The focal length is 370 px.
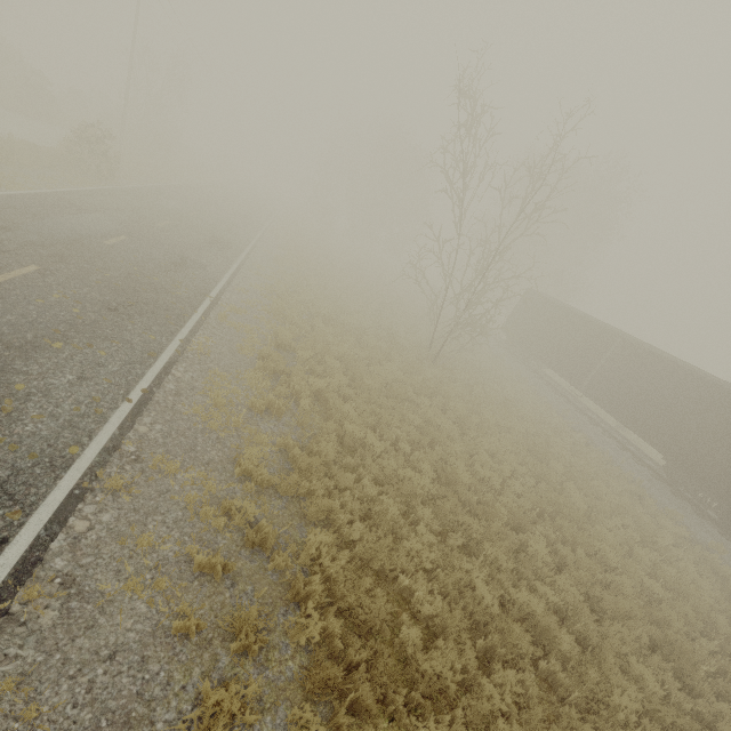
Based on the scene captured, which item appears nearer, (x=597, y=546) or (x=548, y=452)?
(x=597, y=546)

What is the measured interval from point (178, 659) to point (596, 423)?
872 inches

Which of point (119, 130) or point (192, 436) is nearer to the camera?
point (192, 436)

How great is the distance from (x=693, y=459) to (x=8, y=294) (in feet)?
75.2

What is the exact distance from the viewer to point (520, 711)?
5.41 metres

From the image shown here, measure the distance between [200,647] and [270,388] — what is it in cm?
587

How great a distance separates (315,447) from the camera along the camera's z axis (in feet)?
26.3

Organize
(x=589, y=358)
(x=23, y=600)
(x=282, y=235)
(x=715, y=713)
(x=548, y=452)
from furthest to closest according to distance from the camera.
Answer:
(x=282, y=235) → (x=589, y=358) → (x=548, y=452) → (x=715, y=713) → (x=23, y=600)

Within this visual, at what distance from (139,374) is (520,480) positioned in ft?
34.7

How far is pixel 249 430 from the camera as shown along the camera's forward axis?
773 centimetres

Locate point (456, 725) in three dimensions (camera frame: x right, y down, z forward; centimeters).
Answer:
(114, 453, 460)

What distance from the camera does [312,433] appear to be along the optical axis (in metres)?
8.82

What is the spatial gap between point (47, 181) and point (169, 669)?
64.8 feet

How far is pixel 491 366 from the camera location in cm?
2362

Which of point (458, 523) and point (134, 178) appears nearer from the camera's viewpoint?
point (458, 523)

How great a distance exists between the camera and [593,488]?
1382cm

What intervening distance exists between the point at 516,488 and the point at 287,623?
8004 millimetres

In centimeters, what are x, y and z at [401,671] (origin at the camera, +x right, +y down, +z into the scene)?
(50, 427, 511)

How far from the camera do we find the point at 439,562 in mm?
6656

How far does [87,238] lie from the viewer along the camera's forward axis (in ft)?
38.7

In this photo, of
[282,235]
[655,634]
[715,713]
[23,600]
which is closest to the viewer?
[23,600]

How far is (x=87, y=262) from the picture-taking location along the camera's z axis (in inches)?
408
